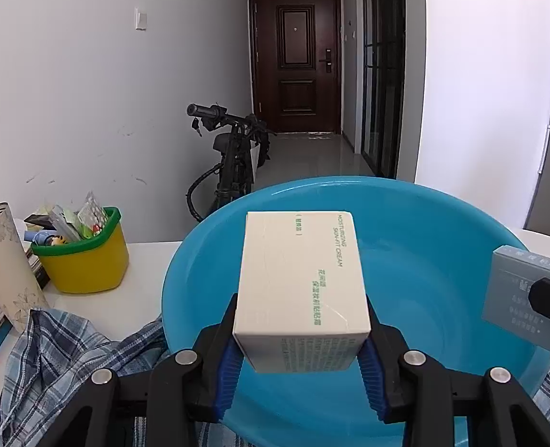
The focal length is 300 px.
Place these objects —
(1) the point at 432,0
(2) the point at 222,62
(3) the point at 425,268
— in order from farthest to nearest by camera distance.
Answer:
1. (2) the point at 222,62
2. (1) the point at 432,0
3. (3) the point at 425,268

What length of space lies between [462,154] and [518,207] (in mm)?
649

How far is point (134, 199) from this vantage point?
3.490ft

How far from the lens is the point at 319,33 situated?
10.767 ft

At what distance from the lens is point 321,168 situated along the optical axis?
2841mm

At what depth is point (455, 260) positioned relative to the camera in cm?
29.7

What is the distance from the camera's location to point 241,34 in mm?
2901

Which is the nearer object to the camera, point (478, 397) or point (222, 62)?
point (478, 397)

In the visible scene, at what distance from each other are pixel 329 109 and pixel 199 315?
13.235ft

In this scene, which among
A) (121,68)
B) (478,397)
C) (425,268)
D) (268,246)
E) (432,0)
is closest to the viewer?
(478,397)

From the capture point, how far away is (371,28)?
228.0cm

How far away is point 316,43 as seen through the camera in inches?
132.28

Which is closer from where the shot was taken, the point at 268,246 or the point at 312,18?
the point at 268,246

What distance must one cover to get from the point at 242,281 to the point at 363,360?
0.049 metres

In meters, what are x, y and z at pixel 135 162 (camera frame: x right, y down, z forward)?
(-0.558, -0.239, 1.064)

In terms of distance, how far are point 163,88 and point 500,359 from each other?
1516mm

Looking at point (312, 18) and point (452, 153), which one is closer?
point (452, 153)

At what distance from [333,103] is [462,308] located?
3952 mm

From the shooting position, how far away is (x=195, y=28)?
1.540 metres

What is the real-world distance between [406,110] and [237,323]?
1721mm

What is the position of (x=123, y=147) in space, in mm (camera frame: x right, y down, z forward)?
(-565, -280, 969)

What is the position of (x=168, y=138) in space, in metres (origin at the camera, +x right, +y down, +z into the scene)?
(-0.536, -0.419, 1.365)

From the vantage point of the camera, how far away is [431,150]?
1.359 meters
